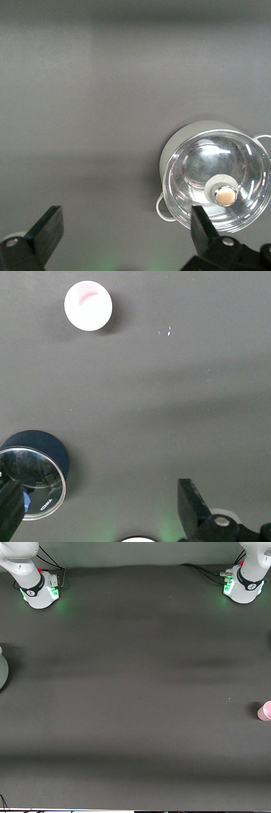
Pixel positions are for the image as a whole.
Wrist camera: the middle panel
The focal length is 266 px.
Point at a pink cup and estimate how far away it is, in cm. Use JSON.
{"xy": [88, 306], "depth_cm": 46.6}
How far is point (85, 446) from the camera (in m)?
0.593
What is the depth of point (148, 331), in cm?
50.9
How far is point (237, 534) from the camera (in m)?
0.099
